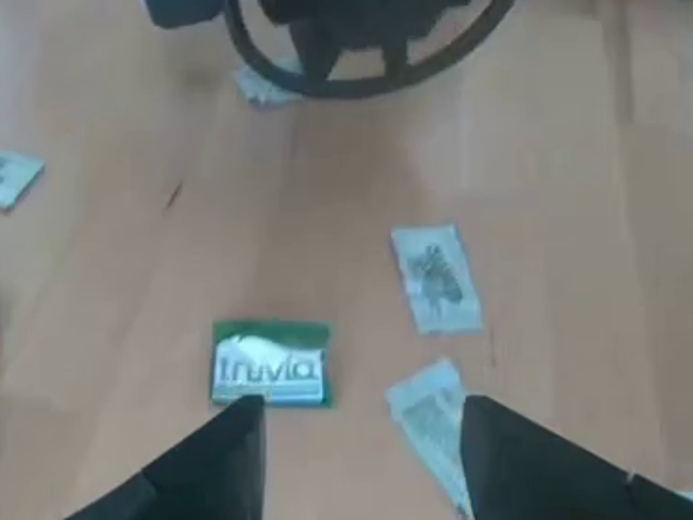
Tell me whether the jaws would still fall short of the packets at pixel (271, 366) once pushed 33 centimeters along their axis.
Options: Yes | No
No
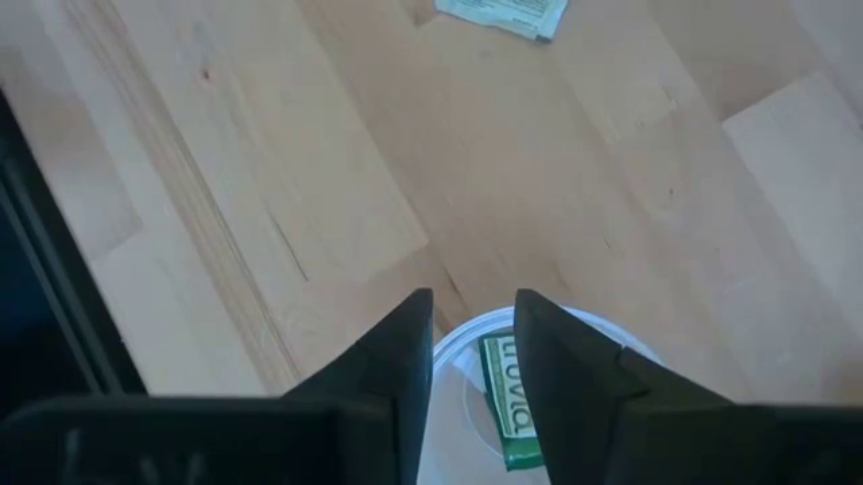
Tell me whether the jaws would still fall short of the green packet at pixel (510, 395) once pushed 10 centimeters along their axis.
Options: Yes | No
No
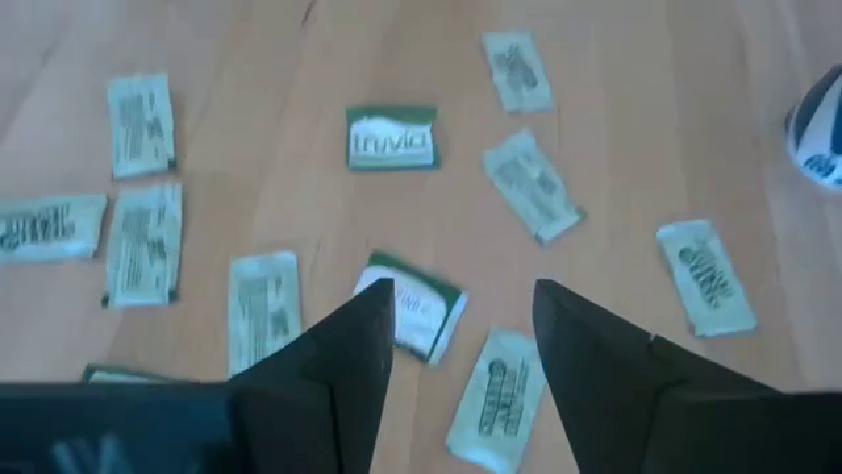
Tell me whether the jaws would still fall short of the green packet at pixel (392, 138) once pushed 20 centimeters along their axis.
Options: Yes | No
No
